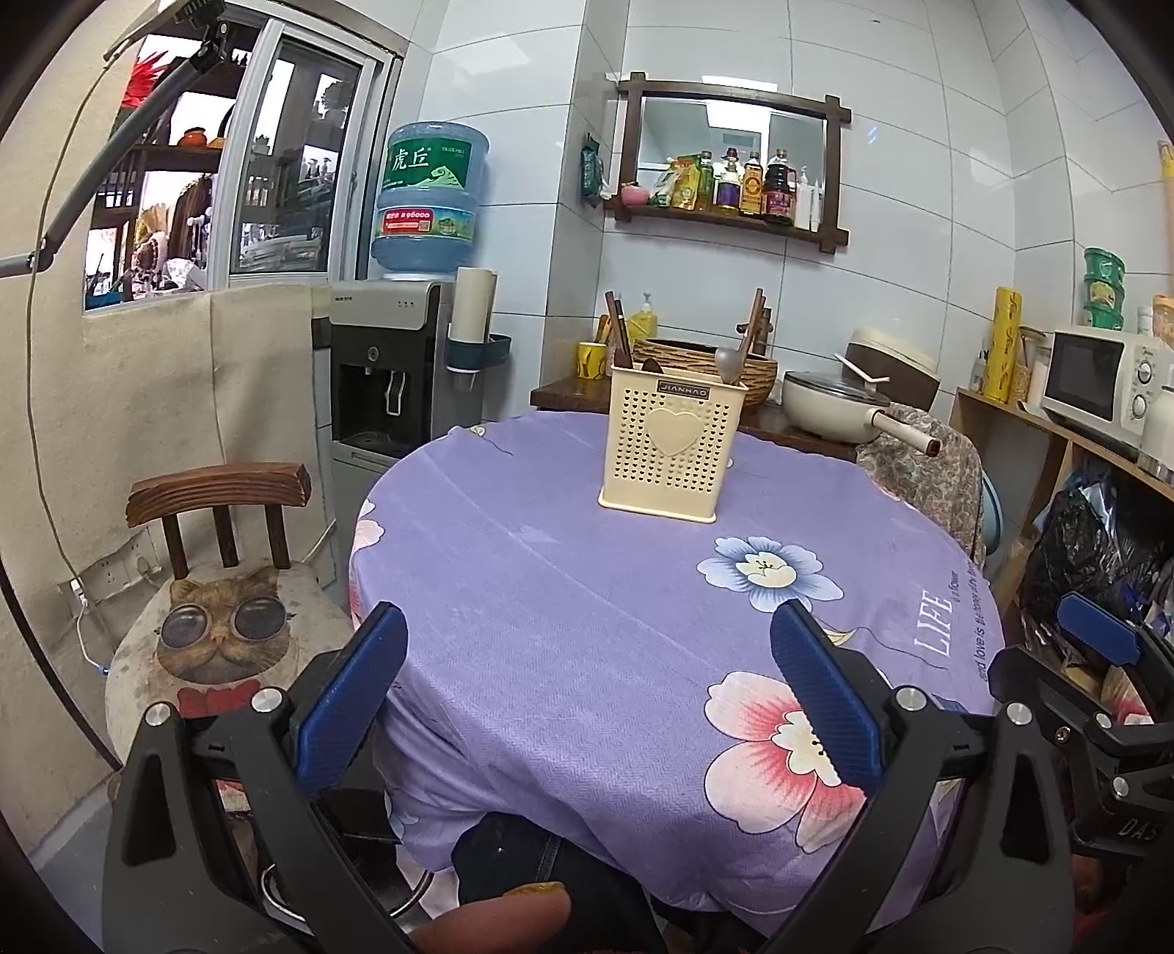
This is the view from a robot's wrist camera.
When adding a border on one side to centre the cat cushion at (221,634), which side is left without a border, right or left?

Right

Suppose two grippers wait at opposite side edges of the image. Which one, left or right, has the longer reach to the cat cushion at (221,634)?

Right

